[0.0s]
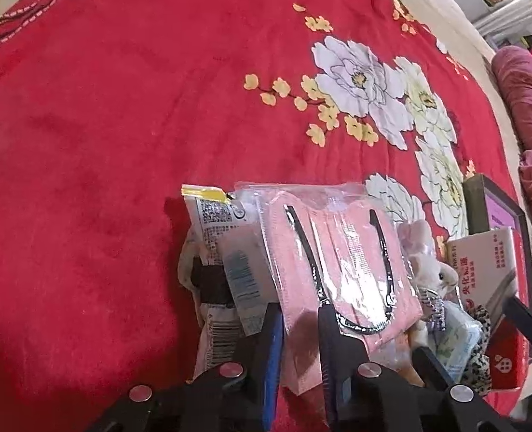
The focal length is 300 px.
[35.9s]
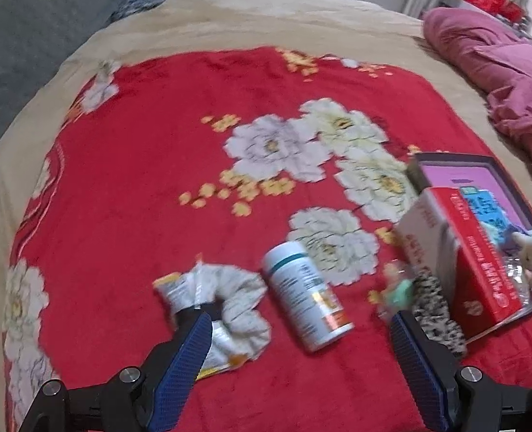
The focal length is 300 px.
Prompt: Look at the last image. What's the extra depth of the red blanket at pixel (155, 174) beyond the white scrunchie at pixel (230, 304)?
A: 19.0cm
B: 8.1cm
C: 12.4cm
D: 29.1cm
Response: C

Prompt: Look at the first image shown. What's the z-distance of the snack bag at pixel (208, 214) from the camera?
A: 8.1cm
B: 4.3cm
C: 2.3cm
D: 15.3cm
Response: D

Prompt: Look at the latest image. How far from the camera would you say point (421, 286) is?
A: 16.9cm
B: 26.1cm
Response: B

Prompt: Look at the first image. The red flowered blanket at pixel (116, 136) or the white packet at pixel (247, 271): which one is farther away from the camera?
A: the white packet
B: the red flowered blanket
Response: B

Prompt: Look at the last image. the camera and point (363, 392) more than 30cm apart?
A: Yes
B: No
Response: B

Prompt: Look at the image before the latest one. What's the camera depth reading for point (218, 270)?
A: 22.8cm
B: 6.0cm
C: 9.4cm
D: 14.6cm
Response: D

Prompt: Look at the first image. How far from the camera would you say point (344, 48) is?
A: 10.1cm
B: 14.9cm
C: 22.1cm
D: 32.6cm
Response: D

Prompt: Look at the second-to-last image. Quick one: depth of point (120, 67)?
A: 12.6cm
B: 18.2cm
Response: B

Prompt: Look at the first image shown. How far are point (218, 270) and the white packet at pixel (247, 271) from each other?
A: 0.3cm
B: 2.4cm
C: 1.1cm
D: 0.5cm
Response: B

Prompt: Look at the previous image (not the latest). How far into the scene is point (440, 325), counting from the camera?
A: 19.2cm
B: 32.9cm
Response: A

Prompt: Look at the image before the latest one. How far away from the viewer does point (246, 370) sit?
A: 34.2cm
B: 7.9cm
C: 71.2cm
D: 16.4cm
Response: B

